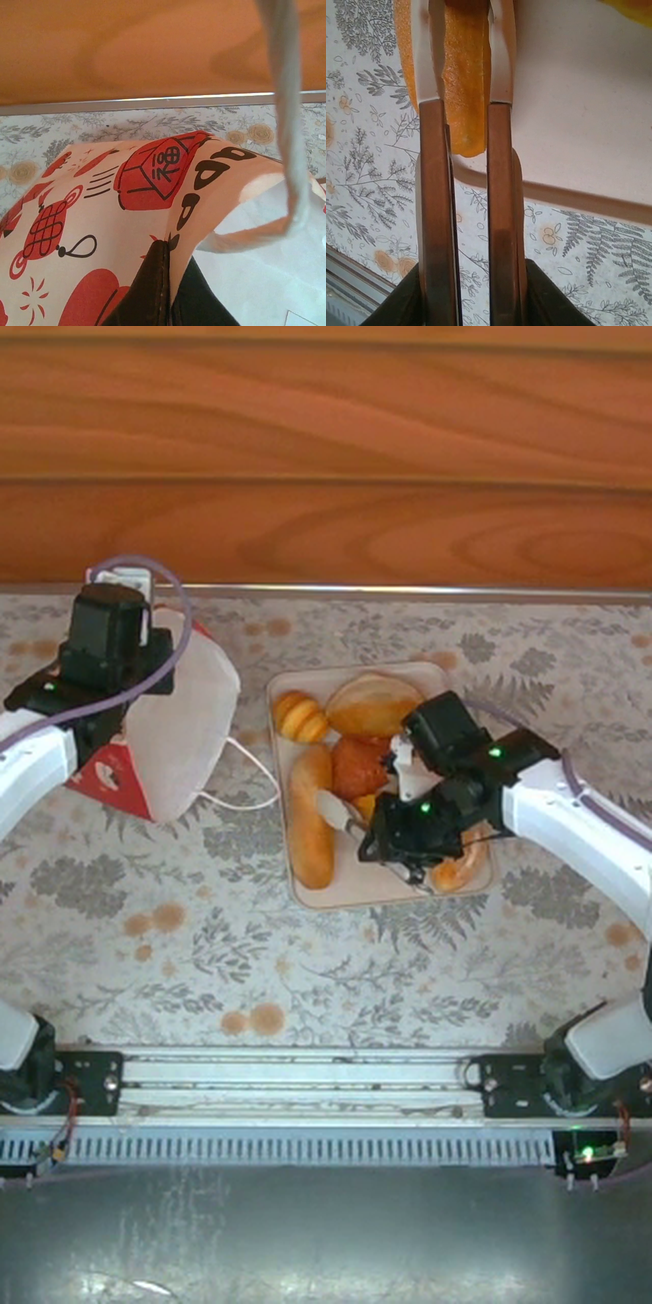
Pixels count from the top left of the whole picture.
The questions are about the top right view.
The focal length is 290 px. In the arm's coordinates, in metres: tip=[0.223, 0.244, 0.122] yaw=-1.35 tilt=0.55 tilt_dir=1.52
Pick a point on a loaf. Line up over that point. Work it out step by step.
Loaf: at (467, 110)
Where the gripper would land: (558, 179)
Error right in the picture ~ -0.034 m
Error up in the picture ~ 0.048 m
Picture right, in the arm's axes = (cos(yaw), sin(yaw)) = (cos(-1.35), sin(-1.35)) = (0.219, -0.976)
Picture up, in the arm's axes = (-sin(yaw), cos(yaw)) = (0.976, 0.219)
Move = error right * picture right + error up * picture up = -0.034 * (0.219, -0.976) + 0.048 * (0.976, 0.219) = (0.039, 0.044) m
Target = tip + move = (0.223, 0.244) + (0.039, 0.044) = (0.262, 0.288) m
Length of the move = sqrt(0.039**2 + 0.044**2) = 0.059 m
Lined up before moving (within 0.02 m)? 0.059 >= 0.02, so no
